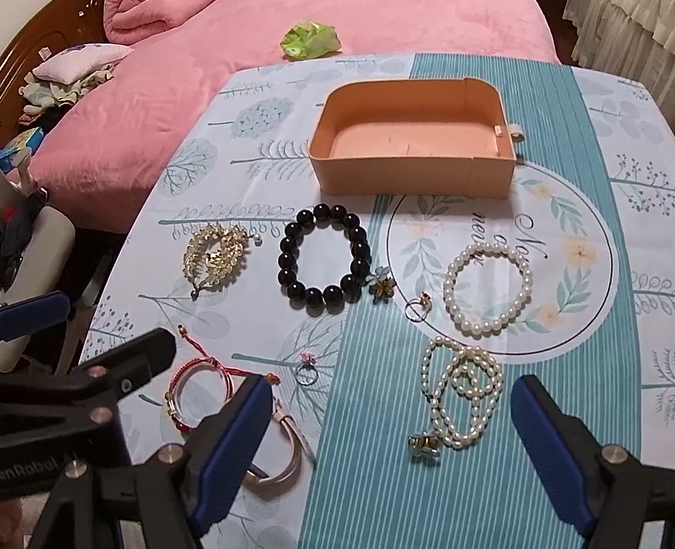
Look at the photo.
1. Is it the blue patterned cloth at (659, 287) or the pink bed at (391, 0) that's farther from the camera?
the pink bed
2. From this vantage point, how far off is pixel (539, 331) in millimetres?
234 mm
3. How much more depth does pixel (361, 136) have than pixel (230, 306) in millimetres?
69 mm
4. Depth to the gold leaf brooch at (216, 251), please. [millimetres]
331 mm
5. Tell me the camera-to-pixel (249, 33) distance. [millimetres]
962 mm
